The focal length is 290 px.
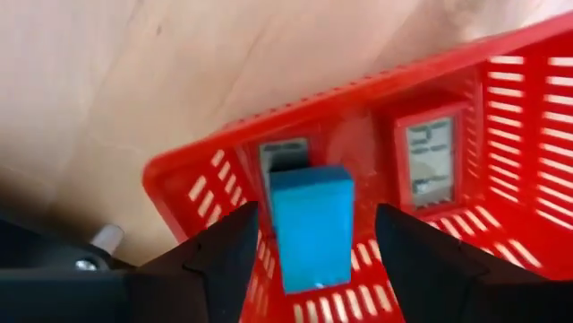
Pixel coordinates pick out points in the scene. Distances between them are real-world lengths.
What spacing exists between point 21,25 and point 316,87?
123 millimetres

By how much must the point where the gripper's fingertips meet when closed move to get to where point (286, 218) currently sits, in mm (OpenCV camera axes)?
(-11, 5, 18)

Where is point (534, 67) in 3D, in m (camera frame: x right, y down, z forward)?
(0.095, -0.037, 0.111)

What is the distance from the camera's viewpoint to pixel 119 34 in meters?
0.119

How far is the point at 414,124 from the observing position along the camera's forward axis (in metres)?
0.131

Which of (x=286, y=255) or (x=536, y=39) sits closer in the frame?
(x=536, y=39)

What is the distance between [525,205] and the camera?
0.442ft

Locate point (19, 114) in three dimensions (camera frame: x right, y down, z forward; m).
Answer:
(-0.121, -0.022, 0.129)

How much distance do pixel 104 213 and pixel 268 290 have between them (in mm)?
97

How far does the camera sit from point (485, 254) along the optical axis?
0.067 meters

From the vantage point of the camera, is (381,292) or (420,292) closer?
(420,292)

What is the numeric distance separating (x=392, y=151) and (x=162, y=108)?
0.111 metres

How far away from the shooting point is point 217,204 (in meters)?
0.124

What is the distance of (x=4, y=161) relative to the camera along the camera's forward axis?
0.450 ft

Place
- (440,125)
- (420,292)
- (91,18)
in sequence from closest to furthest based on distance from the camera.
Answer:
(420,292) < (91,18) < (440,125)

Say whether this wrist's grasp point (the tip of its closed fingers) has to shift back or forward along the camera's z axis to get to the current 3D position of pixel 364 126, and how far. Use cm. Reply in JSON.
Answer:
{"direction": "forward", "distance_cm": 3.6}

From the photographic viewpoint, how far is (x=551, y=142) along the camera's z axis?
114 millimetres

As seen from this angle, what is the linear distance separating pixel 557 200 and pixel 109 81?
0.651 feet

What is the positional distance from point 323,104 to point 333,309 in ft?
0.364

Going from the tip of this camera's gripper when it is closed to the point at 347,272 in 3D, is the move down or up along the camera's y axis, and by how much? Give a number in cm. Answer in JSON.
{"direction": "down", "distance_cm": 3.5}

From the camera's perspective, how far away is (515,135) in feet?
0.424

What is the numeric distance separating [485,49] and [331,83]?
0.067 metres

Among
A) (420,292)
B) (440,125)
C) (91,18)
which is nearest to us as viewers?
(420,292)

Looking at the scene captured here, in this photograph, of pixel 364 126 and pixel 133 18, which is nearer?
pixel 133 18

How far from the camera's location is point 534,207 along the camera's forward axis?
5.18 inches

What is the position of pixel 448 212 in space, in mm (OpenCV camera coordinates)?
(88, 26, 158)

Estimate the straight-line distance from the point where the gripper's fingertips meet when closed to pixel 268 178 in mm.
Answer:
46
